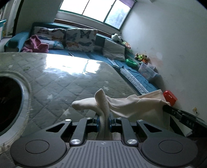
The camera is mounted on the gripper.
distance camera to the grey quilted star-patterned table seen at (62, 80): 1.0 ft
the red box seen at (169, 97) camera depth: 4.4 ft
closest to lens, the spot at (121, 46) or the cream garment seen at (129, 104): The cream garment seen at (129, 104)
the spot at (51, 124) distance from lens: 0.6 ft
distance camera to the spot at (148, 70): 5.6 ft
depth to the spot at (116, 16): 7.1 ft
distance camera to the spot at (109, 32): 7.9 ft
the spot at (66, 75) z distance from camera: 1.1 ft
